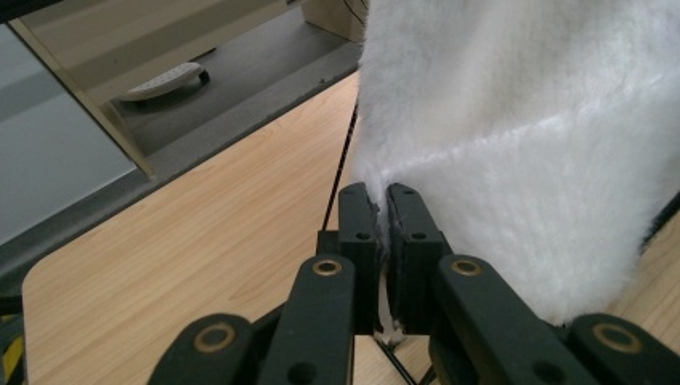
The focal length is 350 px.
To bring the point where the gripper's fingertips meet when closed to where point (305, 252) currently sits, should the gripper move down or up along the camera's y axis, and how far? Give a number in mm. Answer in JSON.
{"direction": "down", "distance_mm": 45}

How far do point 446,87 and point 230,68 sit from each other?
1871 mm

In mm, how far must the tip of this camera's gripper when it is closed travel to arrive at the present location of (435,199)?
24

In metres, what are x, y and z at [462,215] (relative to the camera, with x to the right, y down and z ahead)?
(0.042, 0.008, 0.119)

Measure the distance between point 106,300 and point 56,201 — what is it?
1.156 metres

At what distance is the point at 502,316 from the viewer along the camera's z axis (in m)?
0.055

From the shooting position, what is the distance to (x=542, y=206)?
11.8 centimetres

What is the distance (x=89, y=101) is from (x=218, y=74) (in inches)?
29.79

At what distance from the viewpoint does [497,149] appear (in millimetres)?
117

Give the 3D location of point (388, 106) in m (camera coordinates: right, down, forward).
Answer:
(0.015, -0.027, 0.110)

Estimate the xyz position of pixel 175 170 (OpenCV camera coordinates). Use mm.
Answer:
(-637, -85, 1342)

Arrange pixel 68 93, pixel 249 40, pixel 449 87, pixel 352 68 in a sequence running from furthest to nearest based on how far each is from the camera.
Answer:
pixel 249 40 → pixel 352 68 → pixel 68 93 → pixel 449 87

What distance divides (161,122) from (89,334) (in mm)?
1478

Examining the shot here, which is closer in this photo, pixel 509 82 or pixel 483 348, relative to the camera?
pixel 483 348

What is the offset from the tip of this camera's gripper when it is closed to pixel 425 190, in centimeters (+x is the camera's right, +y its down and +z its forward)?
(1.9, -0.8, 0.5)

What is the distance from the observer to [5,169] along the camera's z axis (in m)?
1.042

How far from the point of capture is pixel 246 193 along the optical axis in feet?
1.206

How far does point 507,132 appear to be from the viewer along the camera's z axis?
0.117 meters

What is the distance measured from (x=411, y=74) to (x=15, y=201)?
57.39 inches

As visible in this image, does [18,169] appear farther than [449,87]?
Yes

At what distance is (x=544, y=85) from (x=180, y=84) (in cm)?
179.7

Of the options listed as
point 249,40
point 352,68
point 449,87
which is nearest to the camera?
point 449,87

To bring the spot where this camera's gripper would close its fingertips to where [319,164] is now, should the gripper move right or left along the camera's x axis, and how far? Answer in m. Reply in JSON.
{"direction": "left", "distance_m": 0.032}

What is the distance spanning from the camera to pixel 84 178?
1198 mm

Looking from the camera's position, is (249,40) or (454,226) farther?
(249,40)

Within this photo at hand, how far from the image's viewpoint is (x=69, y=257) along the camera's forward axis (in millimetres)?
355

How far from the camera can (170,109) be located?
1.629 meters
